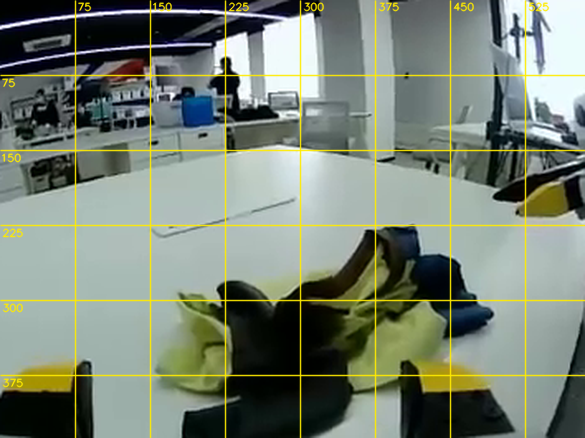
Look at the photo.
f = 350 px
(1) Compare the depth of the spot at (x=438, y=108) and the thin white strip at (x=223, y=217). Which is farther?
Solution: The spot at (x=438, y=108)
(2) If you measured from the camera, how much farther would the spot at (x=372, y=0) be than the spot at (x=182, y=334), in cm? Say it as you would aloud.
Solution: Three hundred fifty-five centimetres
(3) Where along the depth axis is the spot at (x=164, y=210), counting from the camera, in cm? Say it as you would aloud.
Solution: Sixty-seven centimetres
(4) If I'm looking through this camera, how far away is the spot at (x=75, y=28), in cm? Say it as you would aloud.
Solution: Four hundred thirty-two centimetres
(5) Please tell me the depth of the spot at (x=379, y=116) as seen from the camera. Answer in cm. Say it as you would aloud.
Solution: Four hundred thirty-two centimetres
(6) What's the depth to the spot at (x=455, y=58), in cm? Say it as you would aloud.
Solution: Four hundred twenty centimetres
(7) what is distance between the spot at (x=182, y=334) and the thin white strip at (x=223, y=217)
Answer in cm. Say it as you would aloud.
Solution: Thirty-three centimetres
